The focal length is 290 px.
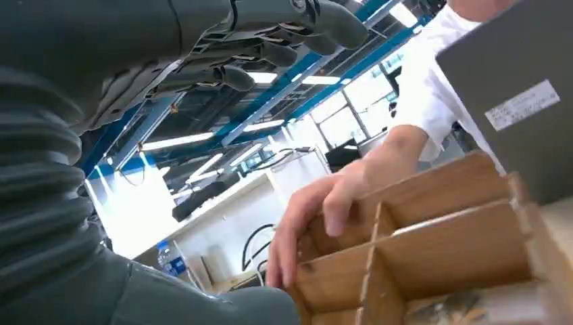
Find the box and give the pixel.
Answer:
(432, 251)

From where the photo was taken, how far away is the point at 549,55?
12.12 inches

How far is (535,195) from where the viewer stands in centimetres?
37.7

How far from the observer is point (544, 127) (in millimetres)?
340

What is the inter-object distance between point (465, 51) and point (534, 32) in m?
0.06

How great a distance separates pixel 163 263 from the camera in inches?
33.34

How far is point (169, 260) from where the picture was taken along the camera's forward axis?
855 millimetres

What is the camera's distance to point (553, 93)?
0.32 meters

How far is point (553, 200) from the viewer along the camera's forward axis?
0.37m

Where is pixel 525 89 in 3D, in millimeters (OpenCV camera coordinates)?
(266, -90, 330)

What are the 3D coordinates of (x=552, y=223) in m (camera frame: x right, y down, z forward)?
(0.301, 0.065, 0.334)

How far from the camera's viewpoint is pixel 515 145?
360 mm

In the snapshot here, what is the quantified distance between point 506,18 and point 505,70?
5.5cm

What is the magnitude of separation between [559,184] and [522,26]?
0.664ft
